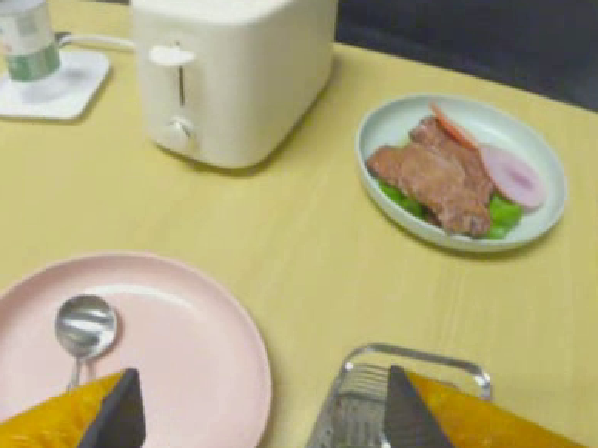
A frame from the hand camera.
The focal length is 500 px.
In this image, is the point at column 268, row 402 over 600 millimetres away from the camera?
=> No
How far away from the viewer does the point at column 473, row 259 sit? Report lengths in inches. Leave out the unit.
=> 15.6
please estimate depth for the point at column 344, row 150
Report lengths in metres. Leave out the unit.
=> 0.483
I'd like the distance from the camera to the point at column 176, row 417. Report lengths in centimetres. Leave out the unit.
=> 29.0
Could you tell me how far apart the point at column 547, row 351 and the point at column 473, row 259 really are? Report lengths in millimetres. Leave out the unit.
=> 108
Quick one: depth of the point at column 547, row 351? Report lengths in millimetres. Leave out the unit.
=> 336
